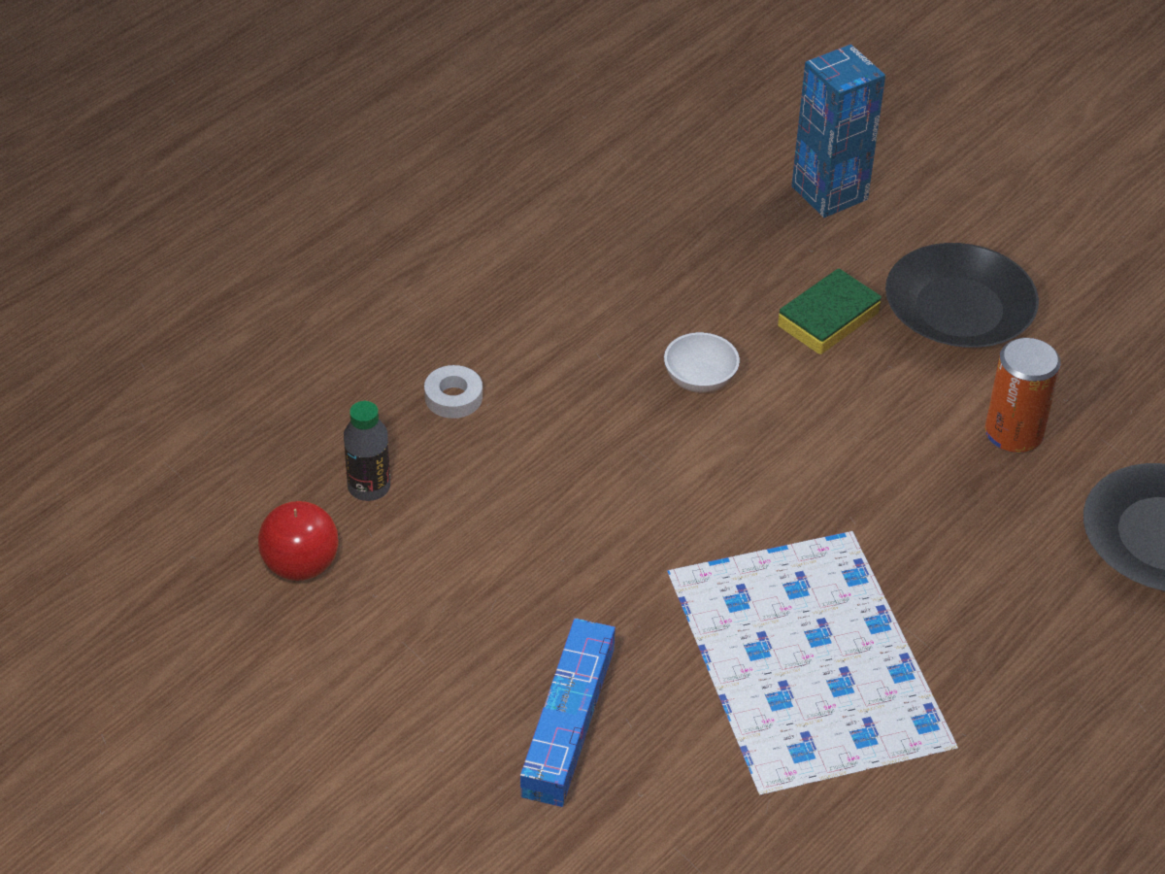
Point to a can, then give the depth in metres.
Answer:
(1022,394), 2.570 metres

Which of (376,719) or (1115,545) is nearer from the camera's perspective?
(376,719)

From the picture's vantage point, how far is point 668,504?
257.7 cm

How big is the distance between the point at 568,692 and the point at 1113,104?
3.992ft

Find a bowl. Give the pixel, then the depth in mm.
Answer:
(701, 361), 2724 mm

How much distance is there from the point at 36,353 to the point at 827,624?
962 mm

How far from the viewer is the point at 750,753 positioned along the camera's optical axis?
2.352 metres

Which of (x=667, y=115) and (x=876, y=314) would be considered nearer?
(x=876, y=314)

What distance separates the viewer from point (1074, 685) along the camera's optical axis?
2.419m

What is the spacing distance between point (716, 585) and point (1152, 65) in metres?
1.090

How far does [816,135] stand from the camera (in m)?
2.845

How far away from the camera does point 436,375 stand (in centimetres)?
267.9

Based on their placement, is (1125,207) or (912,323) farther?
(1125,207)

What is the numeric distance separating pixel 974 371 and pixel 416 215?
0.703 meters

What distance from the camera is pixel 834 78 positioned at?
9.129ft

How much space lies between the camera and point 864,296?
2771 mm

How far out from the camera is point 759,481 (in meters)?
2.604

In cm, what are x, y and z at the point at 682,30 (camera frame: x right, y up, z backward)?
(13.3, 54.2, -316.0)

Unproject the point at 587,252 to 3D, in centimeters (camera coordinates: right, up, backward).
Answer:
(0.6, 22.2, -285.4)
